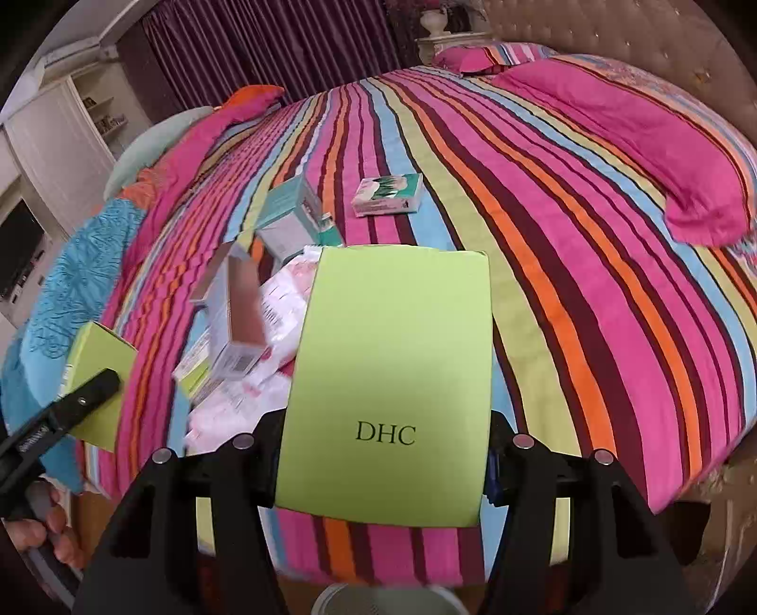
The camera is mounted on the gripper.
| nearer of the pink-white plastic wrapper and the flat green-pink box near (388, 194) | the pink-white plastic wrapper |
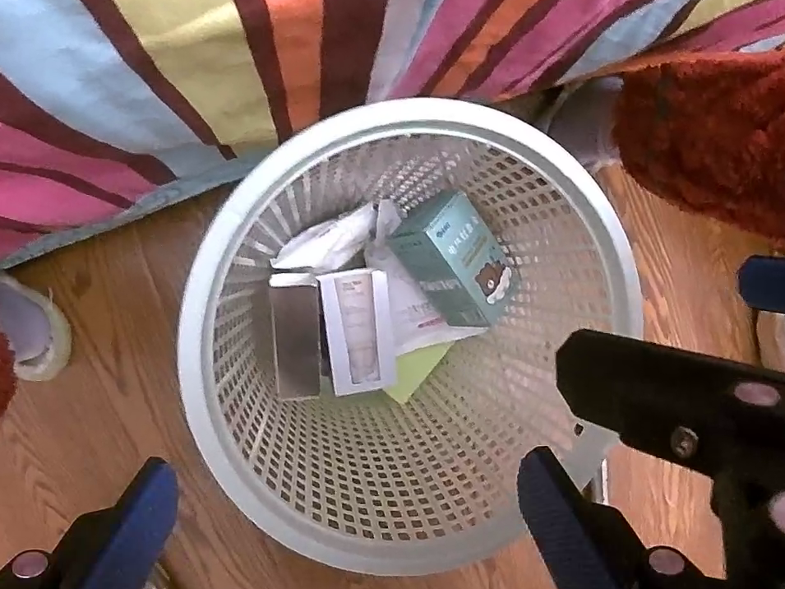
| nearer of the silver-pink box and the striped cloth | the striped cloth |
